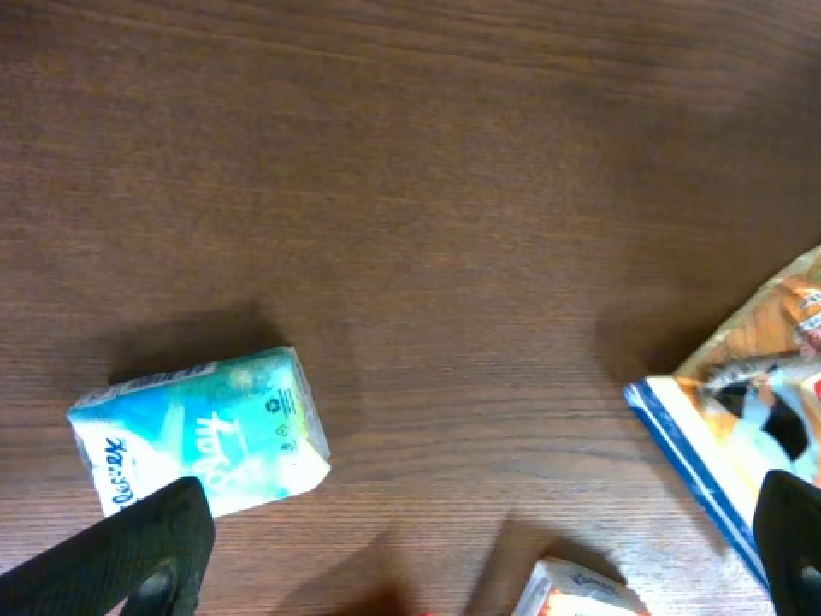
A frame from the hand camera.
Is the teal packet at (x=214, y=421) left or right of the gripper, and by how much?
93 millimetres to the left

how far away is the teal packet at (x=214, y=421) from the camera in this shot
190 millimetres

